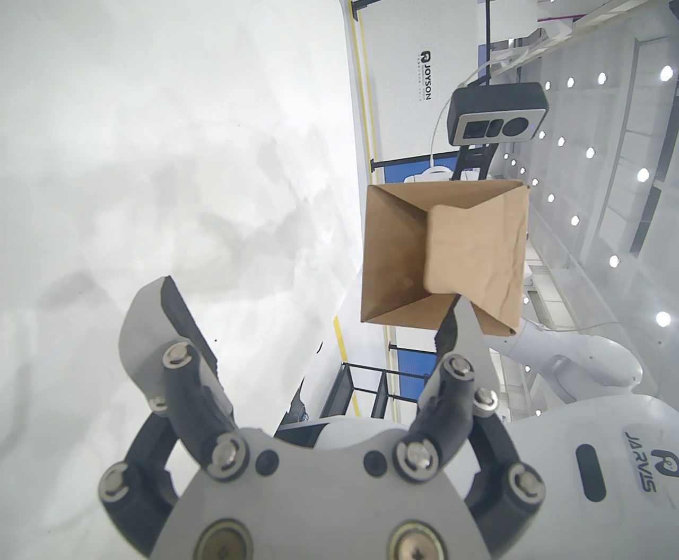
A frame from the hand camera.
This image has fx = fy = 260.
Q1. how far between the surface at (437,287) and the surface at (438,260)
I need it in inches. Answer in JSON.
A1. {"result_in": 0.5}

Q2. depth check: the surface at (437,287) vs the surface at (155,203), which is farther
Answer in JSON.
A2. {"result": "surface at (155,203)"}

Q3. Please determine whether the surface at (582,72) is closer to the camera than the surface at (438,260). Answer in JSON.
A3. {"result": false}

